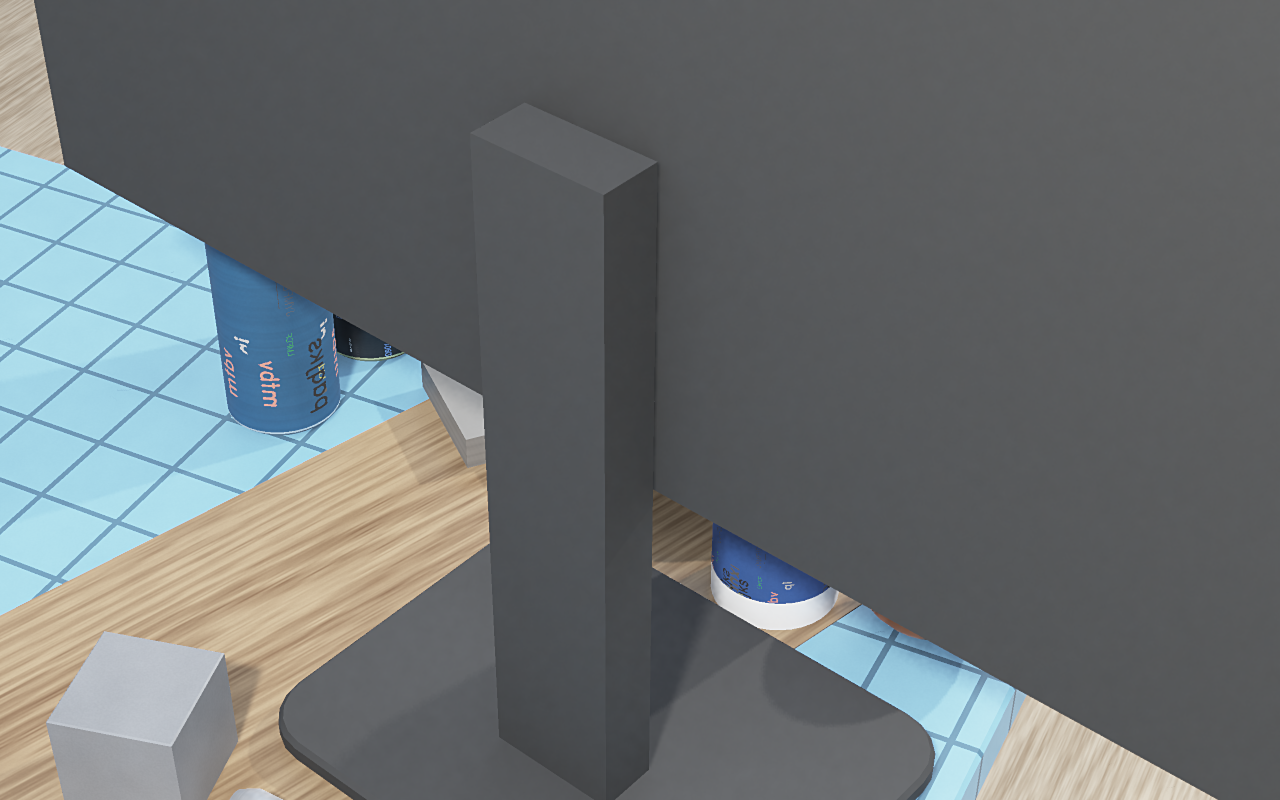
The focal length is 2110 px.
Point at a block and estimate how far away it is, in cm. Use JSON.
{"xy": [143, 722], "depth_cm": 77.2}
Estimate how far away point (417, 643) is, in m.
0.861
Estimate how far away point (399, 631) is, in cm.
86.7
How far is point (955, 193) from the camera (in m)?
0.573
